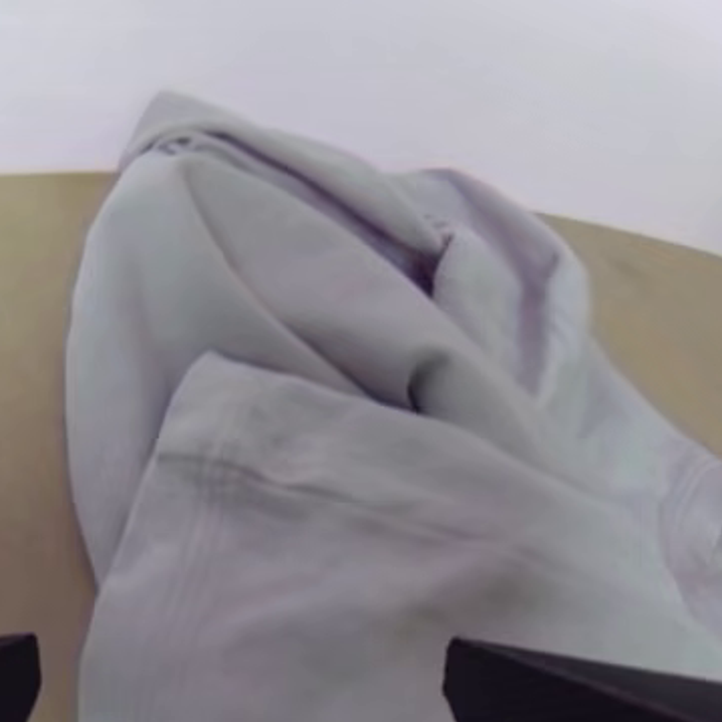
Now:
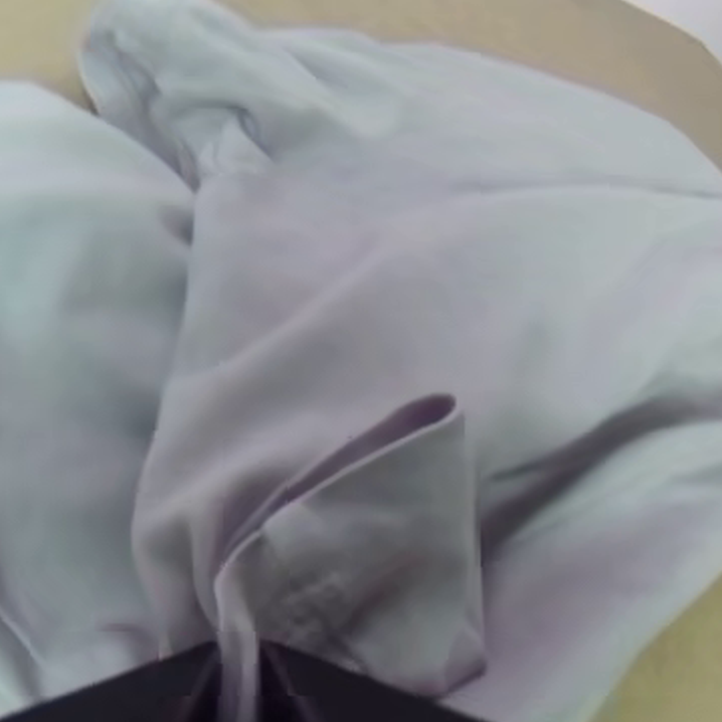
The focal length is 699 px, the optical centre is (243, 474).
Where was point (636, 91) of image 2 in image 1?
out of view
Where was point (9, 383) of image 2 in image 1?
out of view
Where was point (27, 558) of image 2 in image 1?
out of view
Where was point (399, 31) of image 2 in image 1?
hidden
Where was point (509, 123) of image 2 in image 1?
out of view
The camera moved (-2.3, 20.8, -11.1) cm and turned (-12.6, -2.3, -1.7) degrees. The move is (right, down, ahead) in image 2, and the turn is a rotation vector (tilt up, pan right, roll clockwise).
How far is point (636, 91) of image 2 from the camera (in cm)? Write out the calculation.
Match in image 1: out of view, so can't triangulate
Depth ≈ 38.6 cm
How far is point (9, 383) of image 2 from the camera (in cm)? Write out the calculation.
Match in image 1: out of view, so can't triangulate
Depth ≈ 16.1 cm
